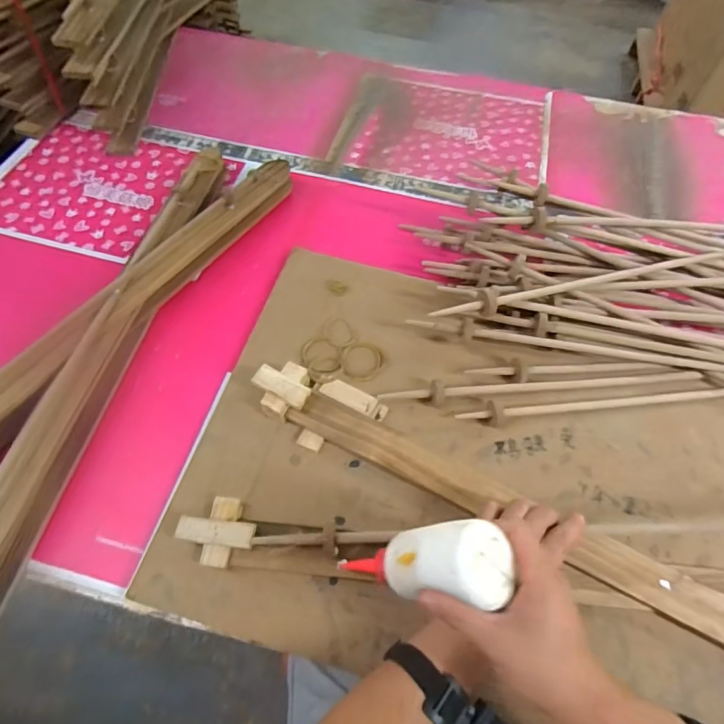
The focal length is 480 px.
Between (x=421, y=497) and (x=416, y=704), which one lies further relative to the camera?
(x=421, y=497)

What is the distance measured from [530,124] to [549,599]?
0.855 m

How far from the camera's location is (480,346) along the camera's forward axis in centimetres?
65.2

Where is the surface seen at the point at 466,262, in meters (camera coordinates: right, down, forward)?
(0.151, -0.144, 0.697)

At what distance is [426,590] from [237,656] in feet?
2.520

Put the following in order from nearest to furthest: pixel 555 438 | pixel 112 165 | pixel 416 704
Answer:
1. pixel 416 704
2. pixel 555 438
3. pixel 112 165

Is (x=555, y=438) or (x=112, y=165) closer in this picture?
(x=555, y=438)

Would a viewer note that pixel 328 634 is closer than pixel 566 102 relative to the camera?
Yes

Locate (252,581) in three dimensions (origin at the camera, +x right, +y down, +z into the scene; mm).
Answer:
(-115, 231, 508)

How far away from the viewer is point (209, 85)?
37.39 inches

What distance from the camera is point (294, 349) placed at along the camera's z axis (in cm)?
65.1

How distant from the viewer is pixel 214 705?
0.920 meters

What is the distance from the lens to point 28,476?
1.681 ft

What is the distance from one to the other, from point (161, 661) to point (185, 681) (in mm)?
66

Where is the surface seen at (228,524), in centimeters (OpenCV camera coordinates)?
(-13.8, 16.9, 50.3)

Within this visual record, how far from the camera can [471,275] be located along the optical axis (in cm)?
66.9

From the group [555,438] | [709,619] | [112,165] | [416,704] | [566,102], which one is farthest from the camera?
[566,102]

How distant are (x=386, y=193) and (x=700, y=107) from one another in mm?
1382

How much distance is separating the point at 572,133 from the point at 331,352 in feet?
2.138

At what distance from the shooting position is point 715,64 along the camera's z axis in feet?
4.785

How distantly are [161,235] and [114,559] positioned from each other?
0.424 metres

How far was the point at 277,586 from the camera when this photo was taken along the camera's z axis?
0.506 metres

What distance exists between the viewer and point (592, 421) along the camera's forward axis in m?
0.593
